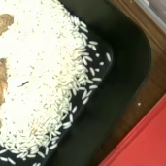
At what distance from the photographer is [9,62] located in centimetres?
20.3

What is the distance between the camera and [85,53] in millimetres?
228

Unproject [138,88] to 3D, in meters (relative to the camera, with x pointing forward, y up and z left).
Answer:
(0.200, -0.004, -0.034)

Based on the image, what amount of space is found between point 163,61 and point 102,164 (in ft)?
0.30

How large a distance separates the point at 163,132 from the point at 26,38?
0.424 ft

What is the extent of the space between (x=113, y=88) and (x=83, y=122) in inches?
1.30

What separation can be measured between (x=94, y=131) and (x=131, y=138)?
1.59 inches

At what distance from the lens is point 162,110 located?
9.81 inches

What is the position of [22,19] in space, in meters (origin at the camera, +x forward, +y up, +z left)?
(0.207, 0.041, 0.040)

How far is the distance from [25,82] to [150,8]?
0.349 ft

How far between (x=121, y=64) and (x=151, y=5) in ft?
0.17

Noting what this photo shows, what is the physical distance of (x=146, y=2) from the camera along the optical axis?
0.779ft

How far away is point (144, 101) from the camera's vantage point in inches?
9.75

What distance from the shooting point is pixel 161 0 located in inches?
9.39

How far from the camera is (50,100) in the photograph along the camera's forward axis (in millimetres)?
221

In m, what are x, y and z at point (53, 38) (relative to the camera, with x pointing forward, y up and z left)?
(0.216, 0.030, 0.020)

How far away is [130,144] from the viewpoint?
0.24 meters

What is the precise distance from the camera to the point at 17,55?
20.5cm
